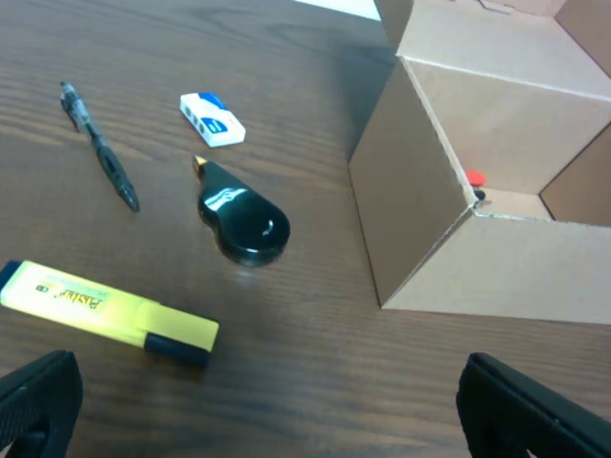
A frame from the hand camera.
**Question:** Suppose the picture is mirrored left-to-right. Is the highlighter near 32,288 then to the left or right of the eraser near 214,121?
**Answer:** right

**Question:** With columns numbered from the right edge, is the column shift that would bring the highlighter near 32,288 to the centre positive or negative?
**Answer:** negative

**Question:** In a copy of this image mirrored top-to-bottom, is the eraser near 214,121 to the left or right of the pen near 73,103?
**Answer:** right

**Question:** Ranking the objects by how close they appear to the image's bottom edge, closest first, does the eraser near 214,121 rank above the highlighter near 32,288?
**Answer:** no

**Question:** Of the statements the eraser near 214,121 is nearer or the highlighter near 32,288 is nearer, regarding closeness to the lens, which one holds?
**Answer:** the highlighter is nearer

